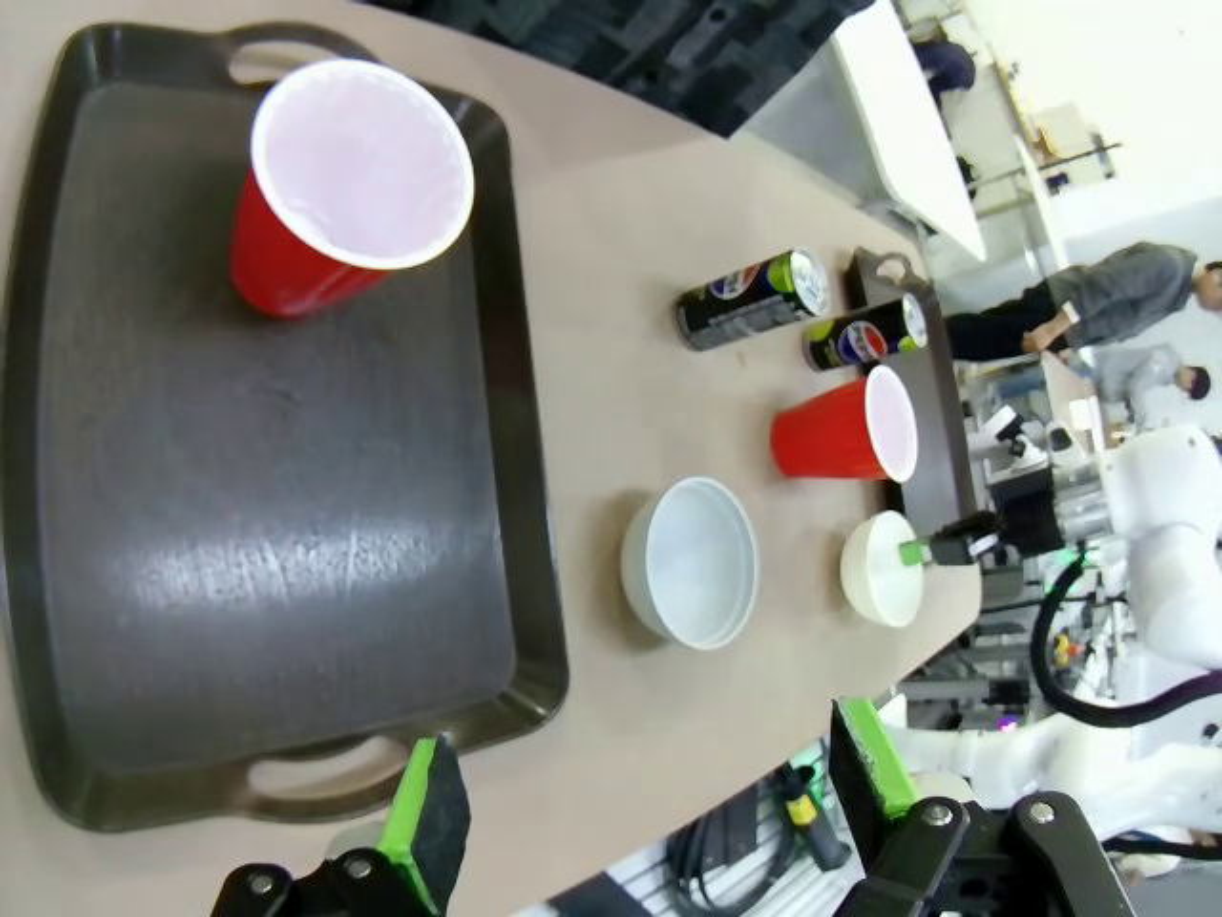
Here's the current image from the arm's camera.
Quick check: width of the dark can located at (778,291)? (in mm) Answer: 47 mm
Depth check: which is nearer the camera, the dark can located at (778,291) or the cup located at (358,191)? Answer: the cup
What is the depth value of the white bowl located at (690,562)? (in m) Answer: 0.488 m
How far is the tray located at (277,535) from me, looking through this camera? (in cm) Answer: 30.4 cm
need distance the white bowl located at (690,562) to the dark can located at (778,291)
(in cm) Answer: 20.1 cm
